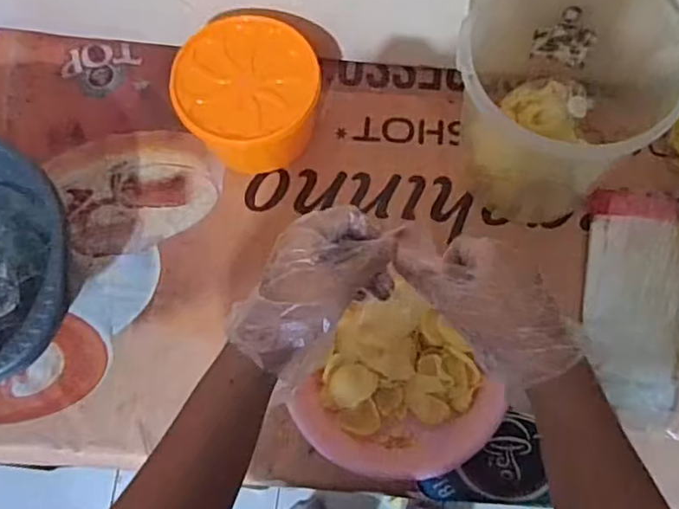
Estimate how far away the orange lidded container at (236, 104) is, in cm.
86.6
